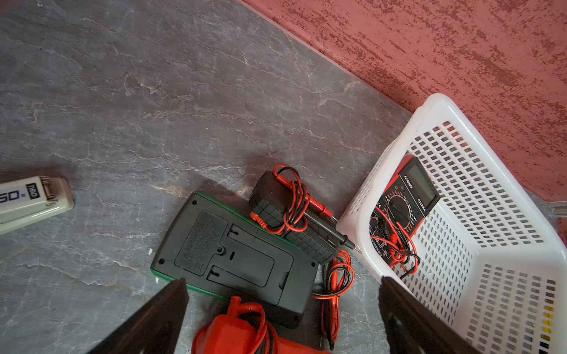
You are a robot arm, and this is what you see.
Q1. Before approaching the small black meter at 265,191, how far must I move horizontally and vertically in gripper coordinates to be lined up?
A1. The in-plane displacement from the gripper axis to the small black meter at 265,191 amounts to 1.8 cm to the left and 2.2 cm down.

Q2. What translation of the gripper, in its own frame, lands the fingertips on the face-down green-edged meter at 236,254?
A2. You'd move 4.8 cm to the left, 7.9 cm down and 9.3 cm forward.

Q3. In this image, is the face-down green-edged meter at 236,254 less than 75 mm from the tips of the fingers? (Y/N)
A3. N

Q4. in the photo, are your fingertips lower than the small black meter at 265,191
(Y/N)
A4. Y.

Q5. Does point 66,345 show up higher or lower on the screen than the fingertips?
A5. In the photo, point 66,345 appears lower than the fingertips.

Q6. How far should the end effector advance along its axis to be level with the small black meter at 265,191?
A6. It's 12.0 cm.

